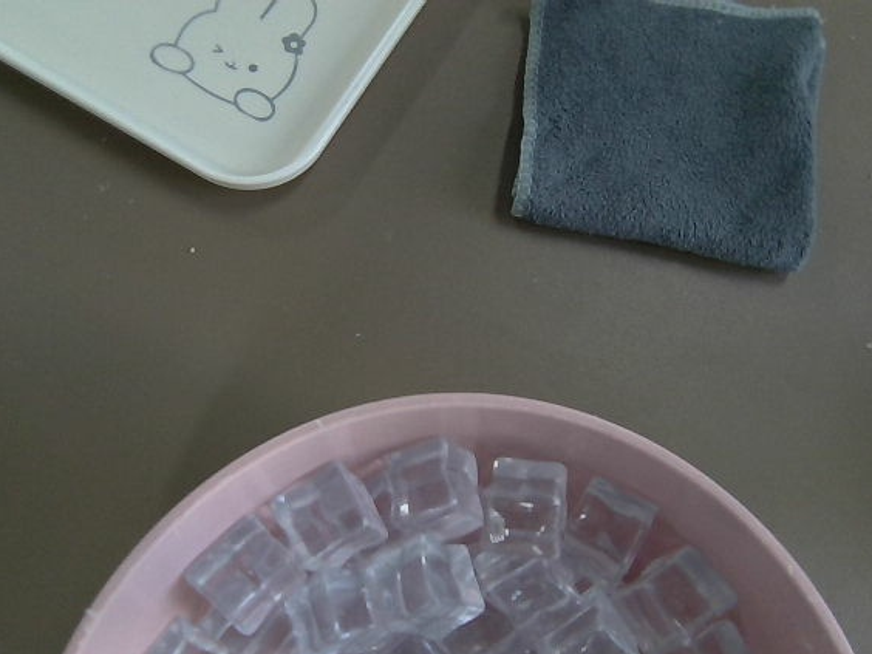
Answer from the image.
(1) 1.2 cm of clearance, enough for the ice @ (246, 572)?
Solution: No
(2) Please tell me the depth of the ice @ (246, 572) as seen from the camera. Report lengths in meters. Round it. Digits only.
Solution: 0.20
